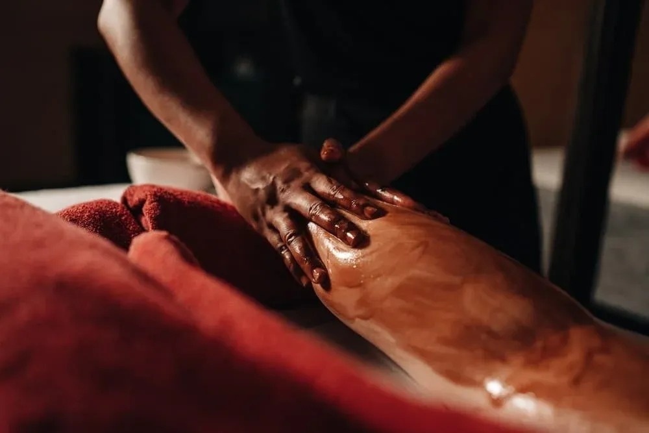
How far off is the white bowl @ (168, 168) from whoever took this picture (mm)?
It's about 1534 mm away.
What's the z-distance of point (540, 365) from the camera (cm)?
83.8 cm from the camera.
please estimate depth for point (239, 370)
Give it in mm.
Roughly 651 mm.
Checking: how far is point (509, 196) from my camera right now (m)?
Point (509, 196) sits about 1.398 m away.
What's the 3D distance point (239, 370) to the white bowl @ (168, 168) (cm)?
Roughly 92.1 cm.
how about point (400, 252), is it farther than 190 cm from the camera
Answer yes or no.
No.
